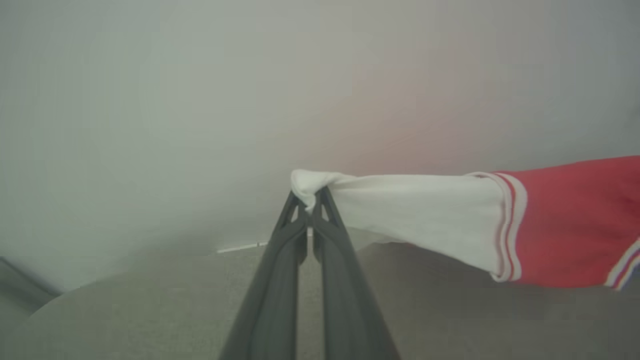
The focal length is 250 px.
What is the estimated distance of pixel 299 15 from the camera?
0.298 m

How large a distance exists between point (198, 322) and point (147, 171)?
273mm

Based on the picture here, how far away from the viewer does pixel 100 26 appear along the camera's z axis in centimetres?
27.9

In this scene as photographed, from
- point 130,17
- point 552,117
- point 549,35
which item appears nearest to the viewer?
point 130,17

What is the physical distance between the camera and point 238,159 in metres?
0.397

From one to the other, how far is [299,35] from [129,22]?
20.6 cm

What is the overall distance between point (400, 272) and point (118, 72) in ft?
1.401

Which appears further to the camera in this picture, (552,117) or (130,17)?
(552,117)

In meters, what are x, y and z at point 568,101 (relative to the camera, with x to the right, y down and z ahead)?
(0.436, -0.125, 0.404)

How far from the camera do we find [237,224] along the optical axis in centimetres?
47.4

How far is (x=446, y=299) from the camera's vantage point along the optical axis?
0.749ft

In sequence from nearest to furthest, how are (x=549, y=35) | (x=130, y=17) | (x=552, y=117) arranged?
1. (x=130, y=17)
2. (x=549, y=35)
3. (x=552, y=117)

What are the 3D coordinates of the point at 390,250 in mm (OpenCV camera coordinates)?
(85, 92, 288)

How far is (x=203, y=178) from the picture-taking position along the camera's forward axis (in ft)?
1.342

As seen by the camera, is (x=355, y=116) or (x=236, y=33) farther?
(x=355, y=116)

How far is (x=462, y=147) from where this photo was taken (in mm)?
430

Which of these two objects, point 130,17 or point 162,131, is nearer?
point 130,17

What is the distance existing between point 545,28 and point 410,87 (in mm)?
213

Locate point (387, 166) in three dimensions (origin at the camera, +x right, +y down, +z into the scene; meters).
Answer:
(0.121, -0.011, 0.434)

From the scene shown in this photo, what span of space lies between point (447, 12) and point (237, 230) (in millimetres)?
494

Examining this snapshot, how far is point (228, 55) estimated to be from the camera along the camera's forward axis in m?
0.313

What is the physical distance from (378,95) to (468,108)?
156 millimetres

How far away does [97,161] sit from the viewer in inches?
14.64
